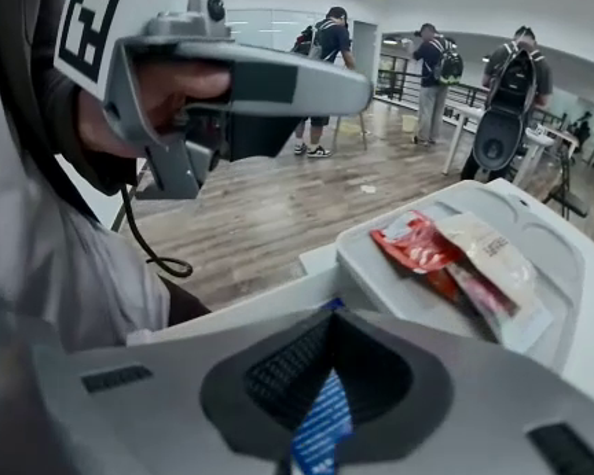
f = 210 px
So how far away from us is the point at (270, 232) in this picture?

136.4 cm

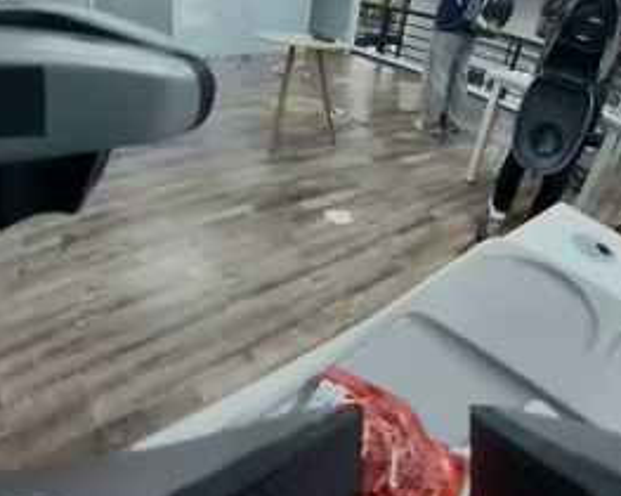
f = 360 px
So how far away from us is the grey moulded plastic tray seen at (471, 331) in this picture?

15.7 cm

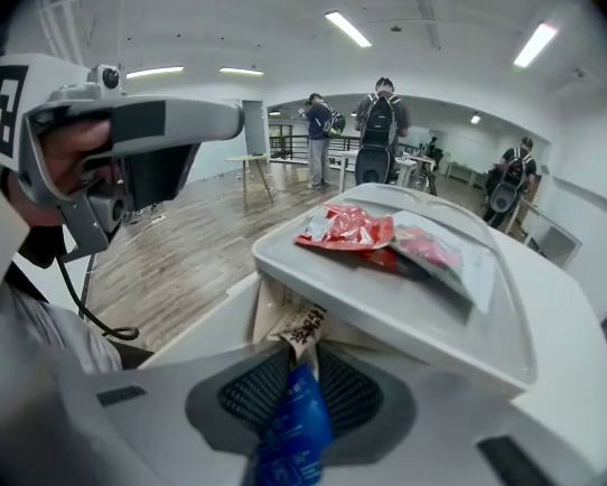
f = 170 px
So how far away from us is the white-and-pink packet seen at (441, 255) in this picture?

7.9 cm

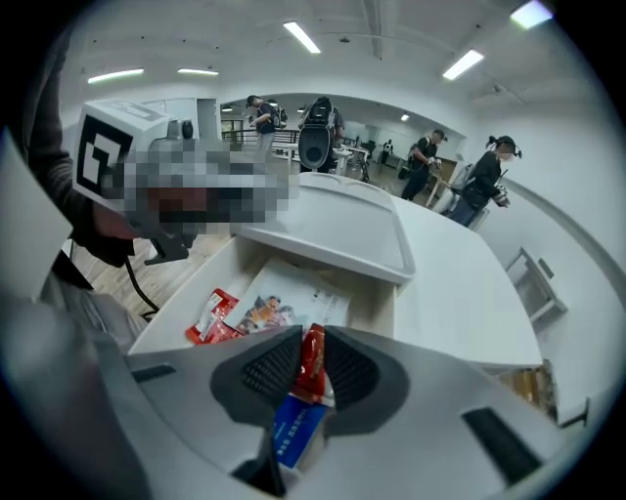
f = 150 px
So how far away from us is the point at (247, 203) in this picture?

11.9 cm

